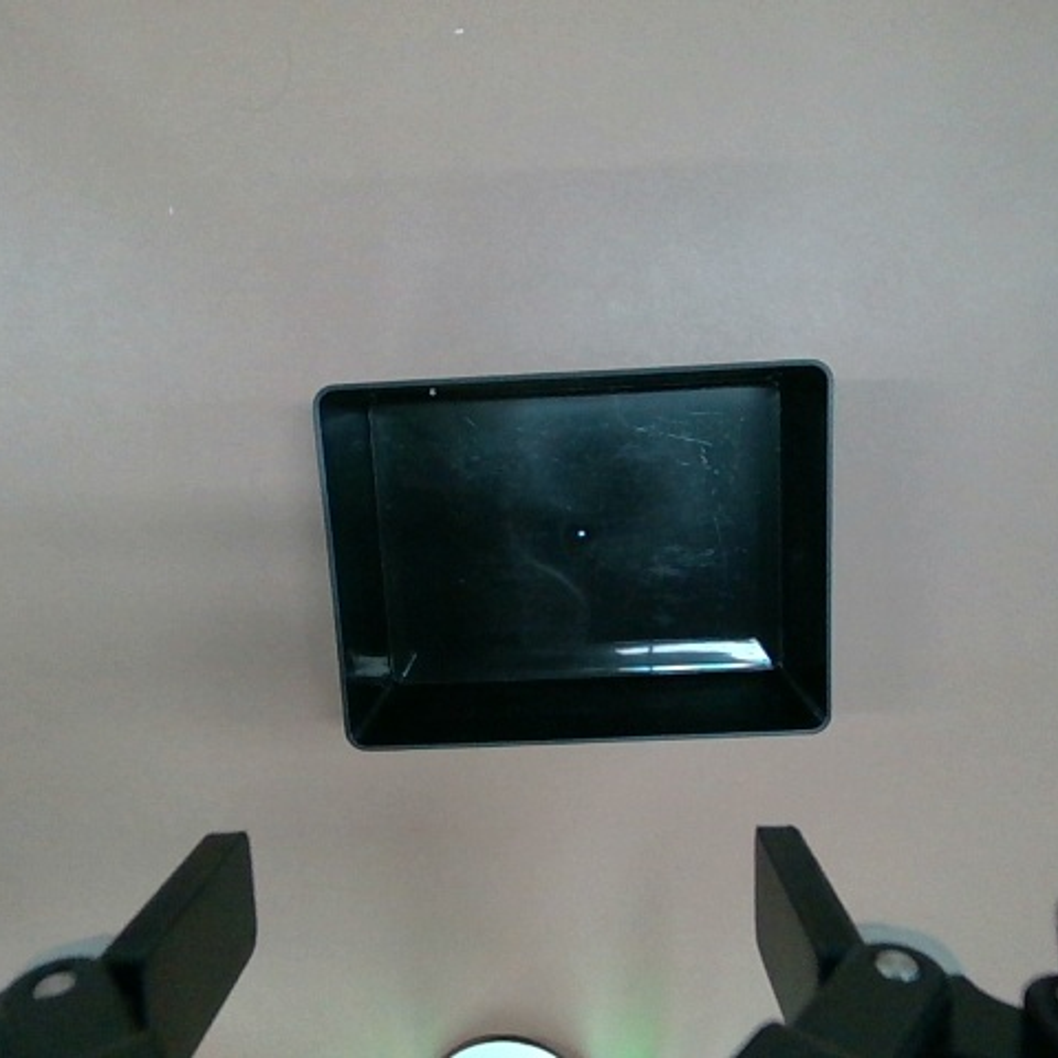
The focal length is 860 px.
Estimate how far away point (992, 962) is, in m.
0.69
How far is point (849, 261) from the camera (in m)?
0.60
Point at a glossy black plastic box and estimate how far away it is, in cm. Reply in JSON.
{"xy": [578, 556], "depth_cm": 63.5}
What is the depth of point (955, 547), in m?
0.63
